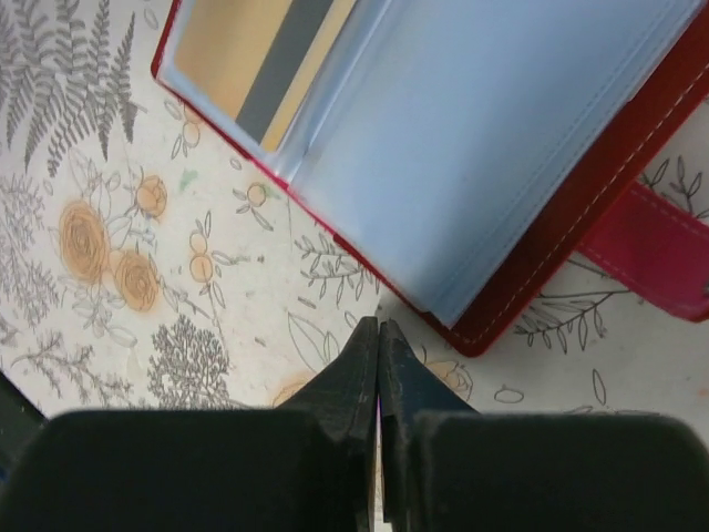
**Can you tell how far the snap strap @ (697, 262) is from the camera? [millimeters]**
91 millimeters

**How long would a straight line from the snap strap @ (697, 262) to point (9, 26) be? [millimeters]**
302 millimeters

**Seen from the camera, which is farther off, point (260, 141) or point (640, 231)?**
Point (260, 141)

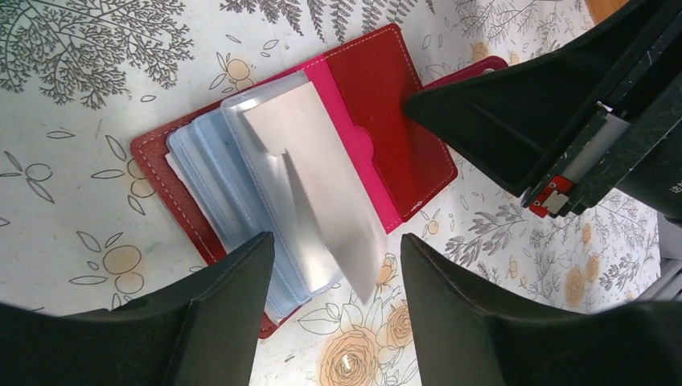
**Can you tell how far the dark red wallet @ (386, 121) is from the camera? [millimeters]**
199 millimeters

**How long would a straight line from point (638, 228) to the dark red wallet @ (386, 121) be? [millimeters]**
409 millimeters

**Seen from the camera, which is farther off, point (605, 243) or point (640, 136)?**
Point (605, 243)

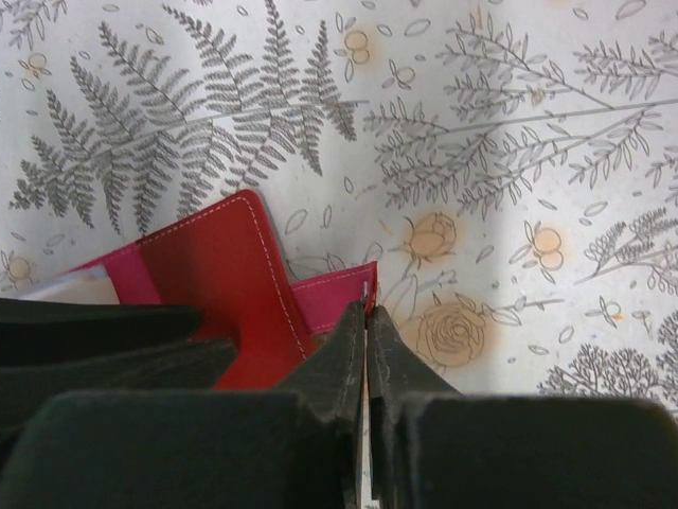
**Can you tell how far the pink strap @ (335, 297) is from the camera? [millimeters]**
187 millimeters

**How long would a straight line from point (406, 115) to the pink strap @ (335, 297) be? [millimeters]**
78 millimeters

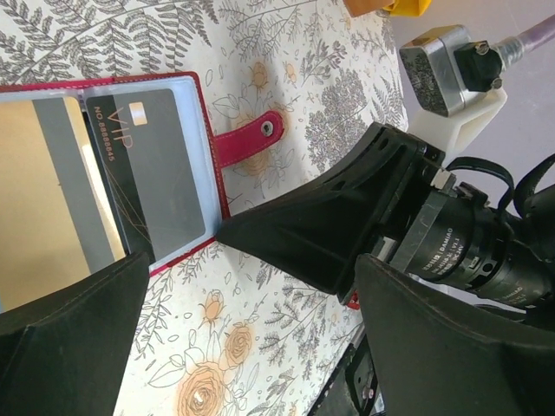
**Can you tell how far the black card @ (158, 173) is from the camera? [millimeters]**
194 millimeters

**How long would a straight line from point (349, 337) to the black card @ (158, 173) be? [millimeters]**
288 millimeters

